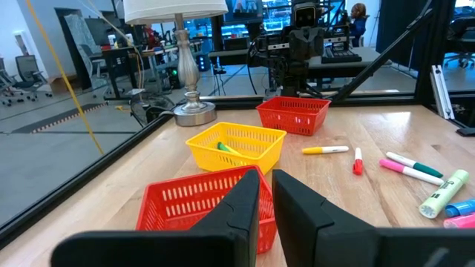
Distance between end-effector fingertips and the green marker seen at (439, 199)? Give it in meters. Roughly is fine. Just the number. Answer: 0.32
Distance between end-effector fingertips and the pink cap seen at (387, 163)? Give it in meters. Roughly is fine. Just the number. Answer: 0.37
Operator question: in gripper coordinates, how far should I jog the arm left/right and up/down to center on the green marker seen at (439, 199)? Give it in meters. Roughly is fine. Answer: right: 0.25 / down: 0.12
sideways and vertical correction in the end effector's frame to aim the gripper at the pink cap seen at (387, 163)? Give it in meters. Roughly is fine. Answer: right: 0.24 / down: 0.12
